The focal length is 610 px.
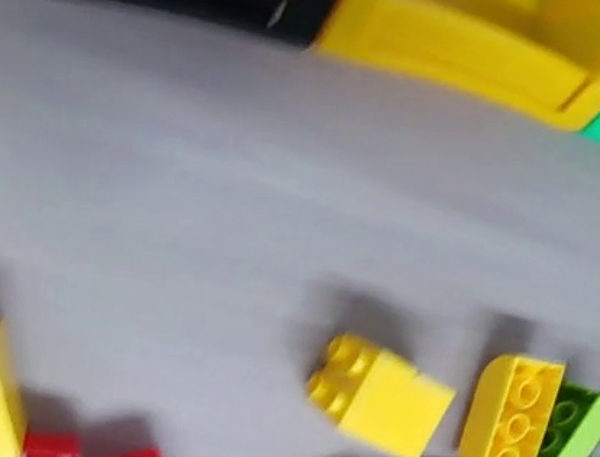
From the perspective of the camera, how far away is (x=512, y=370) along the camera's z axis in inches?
9.52

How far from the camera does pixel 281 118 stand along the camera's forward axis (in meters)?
0.224

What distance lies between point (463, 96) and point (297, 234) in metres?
0.094

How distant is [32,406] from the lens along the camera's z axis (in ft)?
0.642

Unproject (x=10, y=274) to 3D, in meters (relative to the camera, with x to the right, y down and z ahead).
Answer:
(-0.102, 0.015, 0.192)

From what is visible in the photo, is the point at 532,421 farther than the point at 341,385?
Yes

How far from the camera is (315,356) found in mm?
235

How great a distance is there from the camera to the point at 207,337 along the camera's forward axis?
21.9cm

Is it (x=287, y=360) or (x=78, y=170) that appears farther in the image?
(x=287, y=360)

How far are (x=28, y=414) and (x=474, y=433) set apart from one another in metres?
0.187

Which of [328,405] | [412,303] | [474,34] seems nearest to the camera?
[474,34]

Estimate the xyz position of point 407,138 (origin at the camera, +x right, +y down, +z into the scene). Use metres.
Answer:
(0.043, -0.037, 0.243)

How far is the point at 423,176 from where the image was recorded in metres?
0.247

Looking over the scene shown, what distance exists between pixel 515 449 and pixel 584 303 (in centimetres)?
8.7

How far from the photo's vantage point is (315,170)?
230 millimetres

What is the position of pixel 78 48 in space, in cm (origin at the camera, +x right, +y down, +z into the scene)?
(-8.0, -6.2, 19.6)

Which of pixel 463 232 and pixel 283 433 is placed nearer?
pixel 283 433

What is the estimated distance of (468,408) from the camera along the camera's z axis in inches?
10.38

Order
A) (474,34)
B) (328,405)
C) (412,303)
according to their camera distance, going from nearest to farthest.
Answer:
1. (474,34)
2. (328,405)
3. (412,303)

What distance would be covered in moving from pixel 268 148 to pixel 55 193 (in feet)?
0.262

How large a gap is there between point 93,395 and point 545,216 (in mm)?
214

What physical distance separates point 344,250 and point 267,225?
3.3 cm

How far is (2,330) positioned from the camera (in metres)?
0.186
